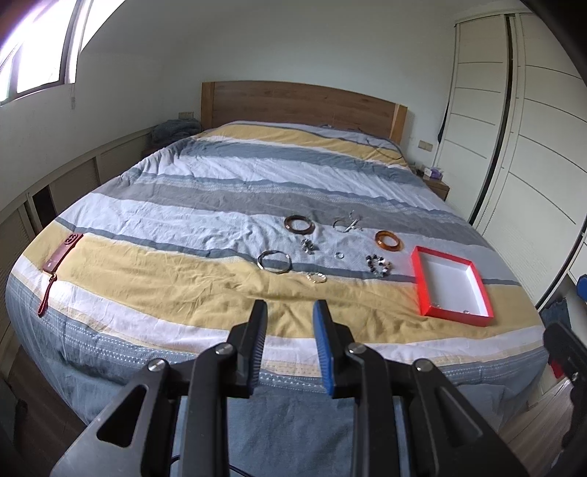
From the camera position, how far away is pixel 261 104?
1.629 metres

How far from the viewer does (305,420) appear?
8.46 inches

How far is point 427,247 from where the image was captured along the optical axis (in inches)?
22.56

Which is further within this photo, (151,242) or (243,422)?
(151,242)

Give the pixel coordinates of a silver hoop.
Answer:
(274, 261)

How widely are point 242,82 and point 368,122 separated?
1.139 m

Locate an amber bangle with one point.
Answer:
[388, 240]

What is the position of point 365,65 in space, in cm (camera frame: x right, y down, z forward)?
(65.6, -158.1, 140.2)

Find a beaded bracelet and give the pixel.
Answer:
(378,264)

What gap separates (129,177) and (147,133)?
3.989ft

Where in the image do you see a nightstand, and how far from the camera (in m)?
[435, 182], 1.647 m

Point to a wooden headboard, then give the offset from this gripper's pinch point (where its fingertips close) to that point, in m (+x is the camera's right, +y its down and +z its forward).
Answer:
[301,106], offset (0.092, -1.216, 1.505)

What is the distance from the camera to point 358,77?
1.475 m

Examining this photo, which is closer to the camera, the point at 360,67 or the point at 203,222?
the point at 203,222

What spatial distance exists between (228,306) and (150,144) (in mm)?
1969

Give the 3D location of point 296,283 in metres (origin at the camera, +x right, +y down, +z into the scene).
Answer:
(0.010, 0.066, 0.405)

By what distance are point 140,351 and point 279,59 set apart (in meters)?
2.105

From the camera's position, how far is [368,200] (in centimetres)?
78.2

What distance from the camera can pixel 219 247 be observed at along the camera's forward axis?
478 mm

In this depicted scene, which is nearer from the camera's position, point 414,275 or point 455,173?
point 414,275

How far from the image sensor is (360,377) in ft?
0.217

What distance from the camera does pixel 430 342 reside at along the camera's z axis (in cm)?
32.5

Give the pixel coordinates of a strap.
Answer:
(61, 257)
